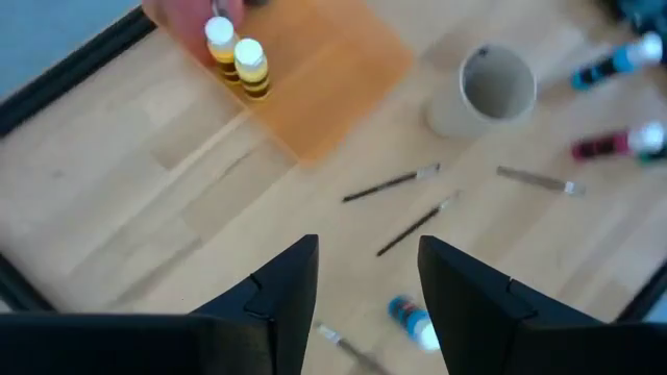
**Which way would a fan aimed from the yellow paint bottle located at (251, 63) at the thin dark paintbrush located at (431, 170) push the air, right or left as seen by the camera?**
right

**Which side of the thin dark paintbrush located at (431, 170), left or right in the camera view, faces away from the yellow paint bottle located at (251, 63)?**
right

